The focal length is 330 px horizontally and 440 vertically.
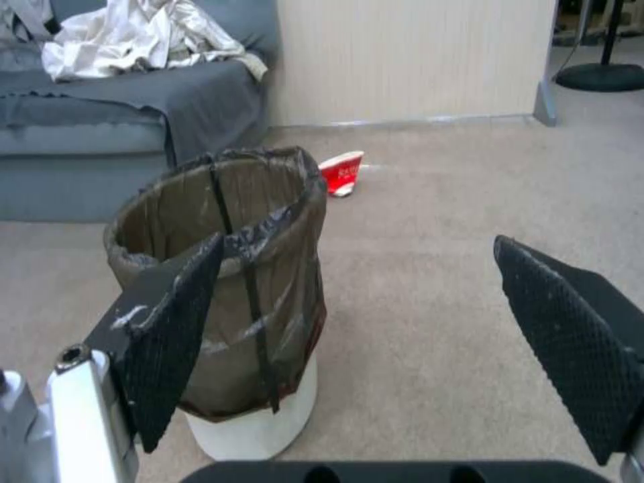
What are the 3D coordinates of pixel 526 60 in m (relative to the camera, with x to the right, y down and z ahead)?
(0.802, -0.551, 1.266)

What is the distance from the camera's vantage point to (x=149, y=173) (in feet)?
2.866

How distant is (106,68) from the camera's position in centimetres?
100.8

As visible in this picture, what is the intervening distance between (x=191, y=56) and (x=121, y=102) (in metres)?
0.403

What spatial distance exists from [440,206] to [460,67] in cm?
69.5

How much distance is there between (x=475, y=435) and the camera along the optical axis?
410mm

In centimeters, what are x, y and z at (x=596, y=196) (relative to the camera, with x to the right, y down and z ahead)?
(70.1, -9.9, 82.7)

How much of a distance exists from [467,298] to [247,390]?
0.425 metres

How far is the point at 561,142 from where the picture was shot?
1107mm

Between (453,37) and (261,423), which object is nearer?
(261,423)

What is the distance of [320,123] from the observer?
1.492 m

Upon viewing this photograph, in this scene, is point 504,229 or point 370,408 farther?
point 504,229

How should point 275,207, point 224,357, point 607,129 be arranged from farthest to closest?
point 607,129, point 275,207, point 224,357

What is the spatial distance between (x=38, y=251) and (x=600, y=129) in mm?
1824

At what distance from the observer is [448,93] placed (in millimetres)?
1359

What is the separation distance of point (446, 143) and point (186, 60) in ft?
3.089

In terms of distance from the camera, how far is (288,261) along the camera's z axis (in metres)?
0.337

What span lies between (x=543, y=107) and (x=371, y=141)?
677 mm

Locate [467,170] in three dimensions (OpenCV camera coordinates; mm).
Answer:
(453, -179, 1008)

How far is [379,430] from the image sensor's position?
428 millimetres

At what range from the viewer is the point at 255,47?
1.293 meters

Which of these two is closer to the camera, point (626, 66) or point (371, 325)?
point (371, 325)

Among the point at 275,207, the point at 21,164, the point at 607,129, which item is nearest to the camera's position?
the point at 275,207
